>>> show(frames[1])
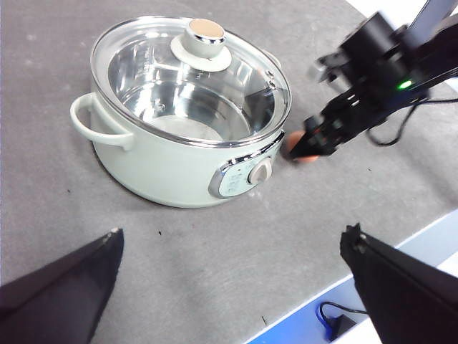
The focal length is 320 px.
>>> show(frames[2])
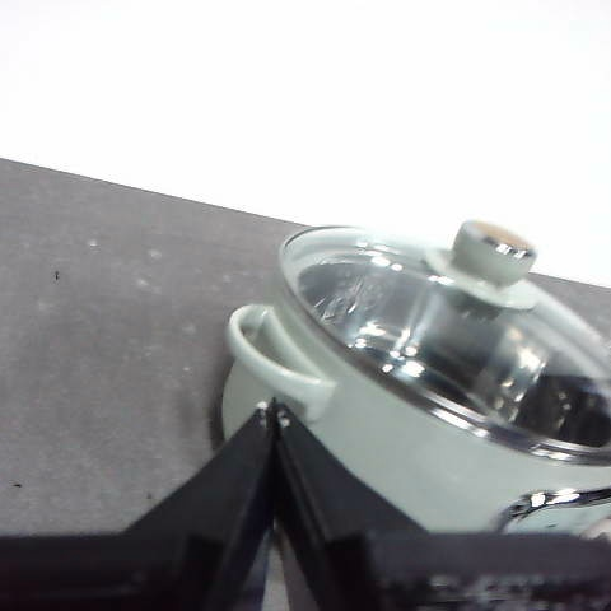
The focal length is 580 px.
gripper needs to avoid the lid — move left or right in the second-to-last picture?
right
